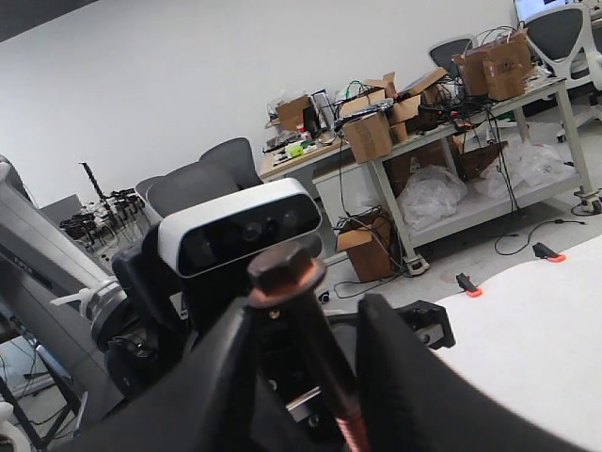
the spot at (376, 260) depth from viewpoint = 2.48 meters
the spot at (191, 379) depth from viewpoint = 0.08 meters
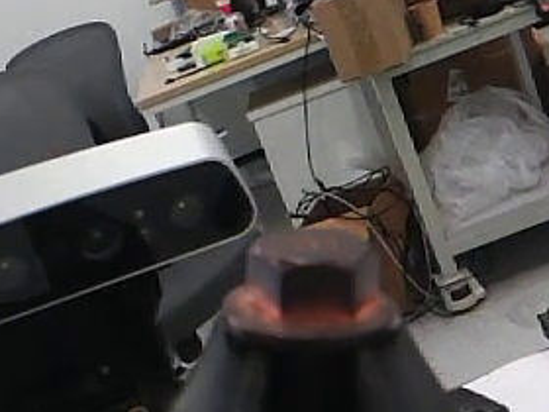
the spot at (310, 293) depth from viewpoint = 0.10 meters
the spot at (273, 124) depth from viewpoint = 2.76 meters
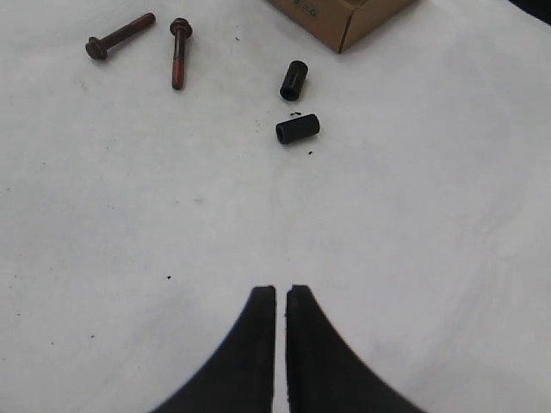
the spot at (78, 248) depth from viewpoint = 0.29 meters
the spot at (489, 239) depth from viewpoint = 0.34 meters
